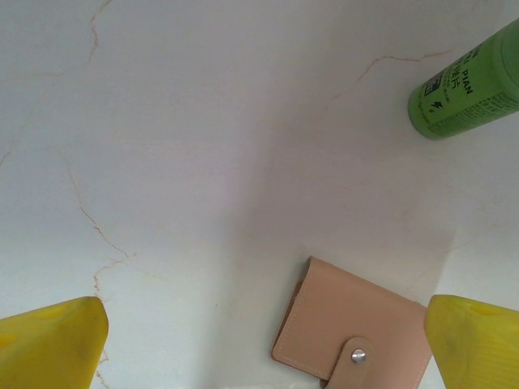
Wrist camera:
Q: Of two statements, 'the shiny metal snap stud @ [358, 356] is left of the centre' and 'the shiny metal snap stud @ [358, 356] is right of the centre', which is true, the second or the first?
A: The second.
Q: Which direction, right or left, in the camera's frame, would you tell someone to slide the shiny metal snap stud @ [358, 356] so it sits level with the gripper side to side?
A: Left.
